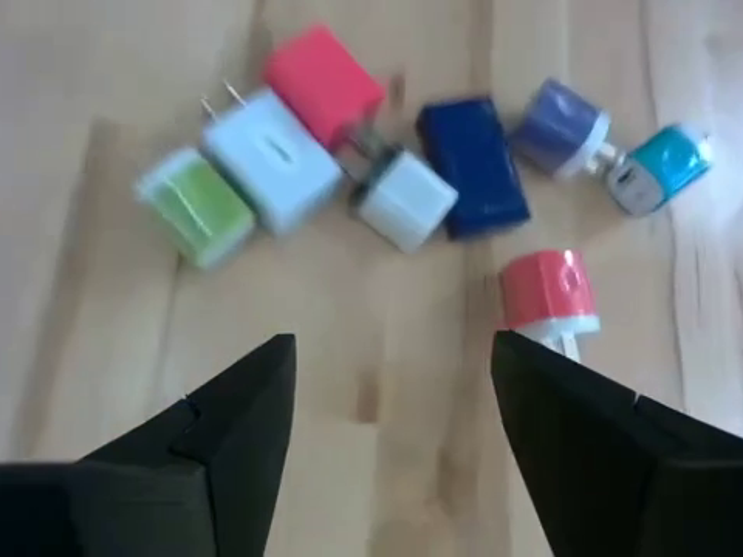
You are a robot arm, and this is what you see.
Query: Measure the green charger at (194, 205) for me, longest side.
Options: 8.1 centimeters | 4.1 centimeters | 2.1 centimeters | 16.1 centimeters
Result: 4.1 centimeters
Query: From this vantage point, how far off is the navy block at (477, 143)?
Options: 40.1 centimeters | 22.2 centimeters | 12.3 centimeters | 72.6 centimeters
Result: 22.2 centimeters
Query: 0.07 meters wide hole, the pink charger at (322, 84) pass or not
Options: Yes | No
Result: Yes
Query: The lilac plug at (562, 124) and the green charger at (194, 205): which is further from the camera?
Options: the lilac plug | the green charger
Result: the lilac plug
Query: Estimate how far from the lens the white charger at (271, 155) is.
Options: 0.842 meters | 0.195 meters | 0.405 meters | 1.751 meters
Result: 0.195 meters
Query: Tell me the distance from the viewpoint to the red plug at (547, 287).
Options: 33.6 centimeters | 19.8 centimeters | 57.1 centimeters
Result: 19.8 centimeters
